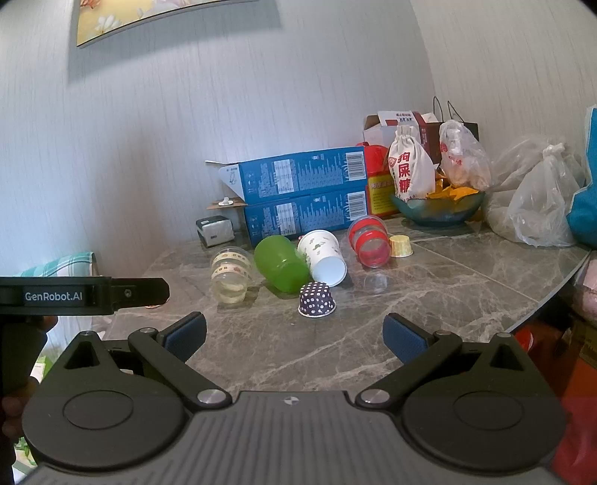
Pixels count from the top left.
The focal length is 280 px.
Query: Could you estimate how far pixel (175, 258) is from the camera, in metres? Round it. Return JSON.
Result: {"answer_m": 0.68}
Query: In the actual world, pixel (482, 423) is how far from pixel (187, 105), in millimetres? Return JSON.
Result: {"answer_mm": 927}
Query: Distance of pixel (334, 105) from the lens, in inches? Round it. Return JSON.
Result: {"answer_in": 33}
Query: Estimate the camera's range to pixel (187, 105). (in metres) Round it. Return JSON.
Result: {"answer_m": 0.73}
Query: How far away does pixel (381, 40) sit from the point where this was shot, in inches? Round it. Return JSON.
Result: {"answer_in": 32}
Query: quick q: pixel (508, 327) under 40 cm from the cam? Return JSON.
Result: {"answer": true}
